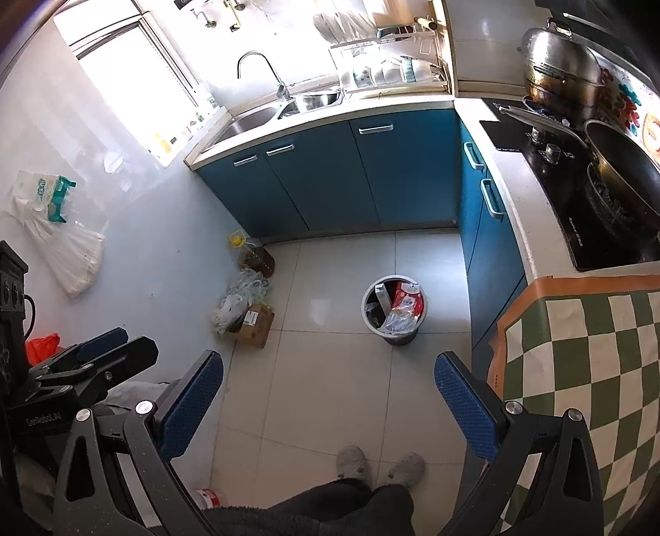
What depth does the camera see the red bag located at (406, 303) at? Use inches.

35.2 in

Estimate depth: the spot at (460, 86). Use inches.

25.3 in

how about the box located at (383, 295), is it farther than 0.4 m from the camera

yes

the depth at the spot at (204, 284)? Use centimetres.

116.5 cm

